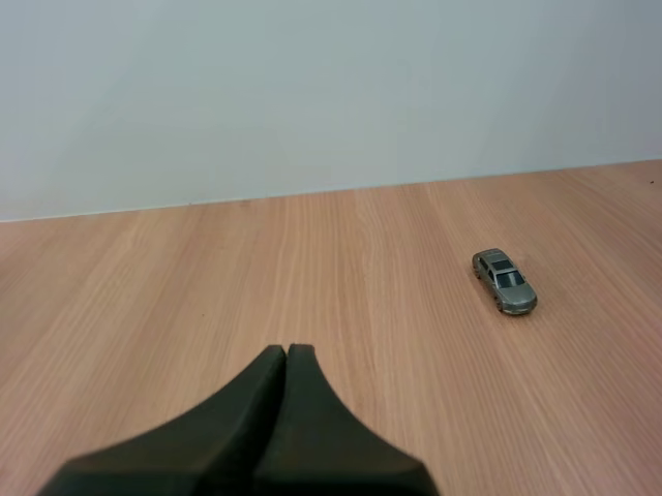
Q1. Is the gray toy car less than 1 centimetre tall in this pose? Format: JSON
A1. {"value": false}

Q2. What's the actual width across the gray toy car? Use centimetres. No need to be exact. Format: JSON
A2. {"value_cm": 3}

